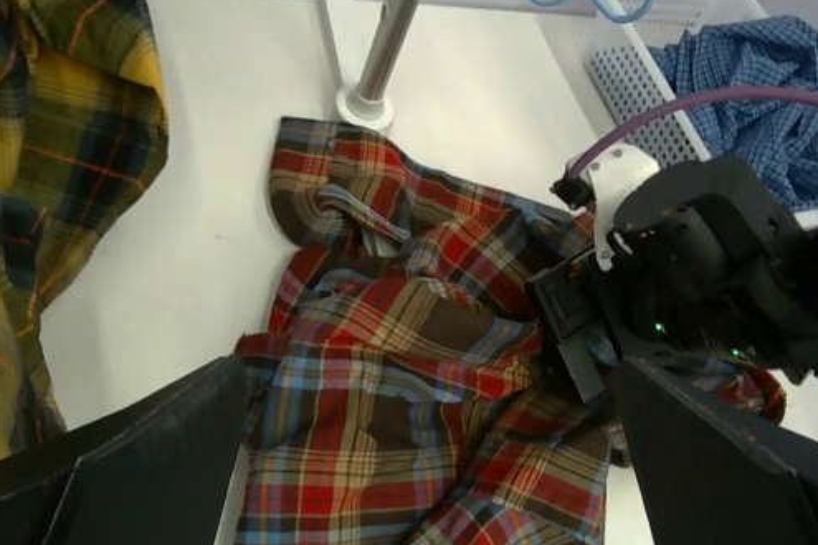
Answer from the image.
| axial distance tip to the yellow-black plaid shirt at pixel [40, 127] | 259 millimetres. |
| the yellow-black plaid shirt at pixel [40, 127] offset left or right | 256 millimetres to the left. |
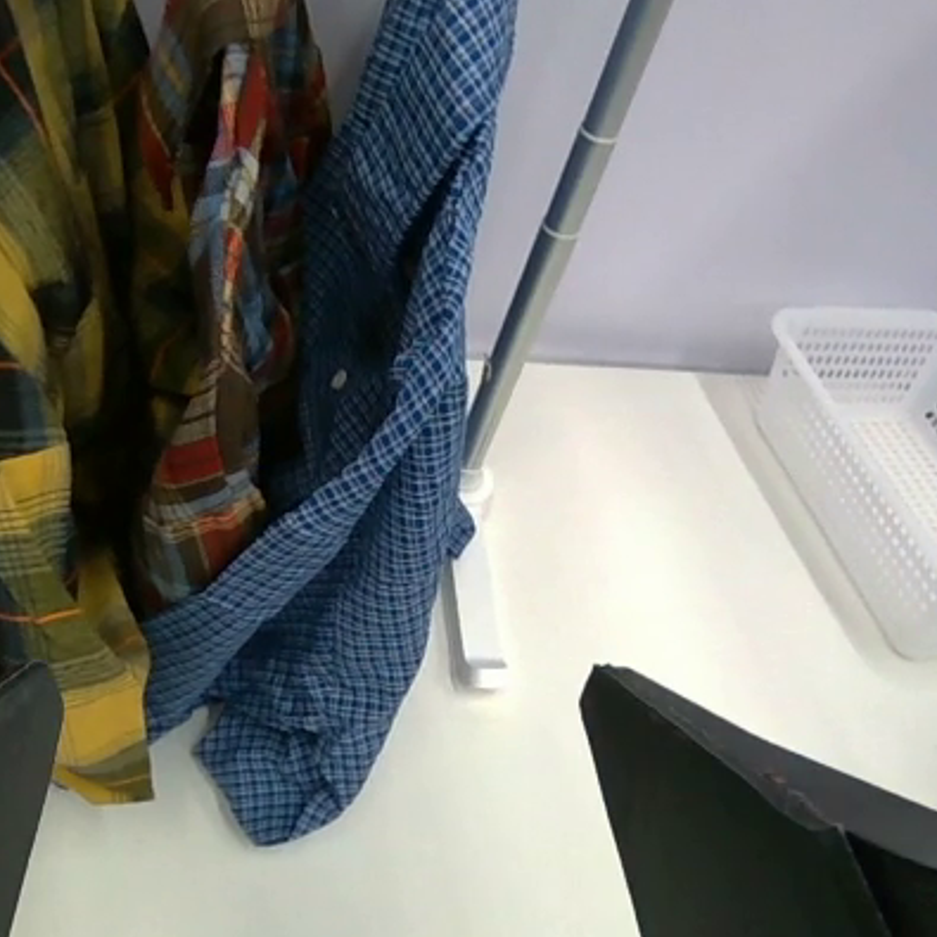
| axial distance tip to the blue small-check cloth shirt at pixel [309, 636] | 213 millimetres. |
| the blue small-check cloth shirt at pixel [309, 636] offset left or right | 14 millimetres to the left. |
